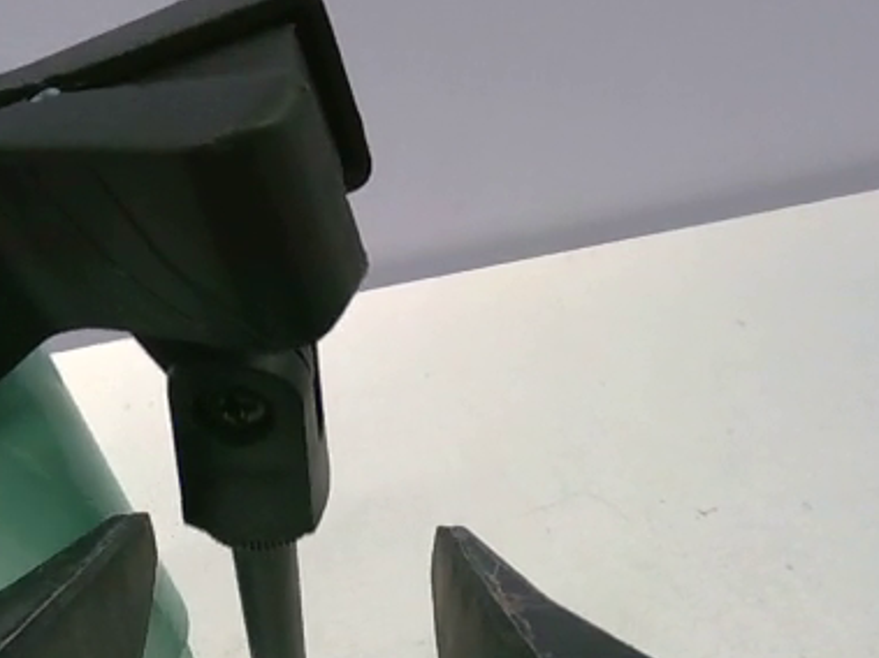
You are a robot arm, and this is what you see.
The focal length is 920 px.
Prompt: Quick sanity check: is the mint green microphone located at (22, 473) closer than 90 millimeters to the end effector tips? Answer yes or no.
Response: Yes

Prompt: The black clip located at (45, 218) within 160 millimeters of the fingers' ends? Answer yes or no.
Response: Yes

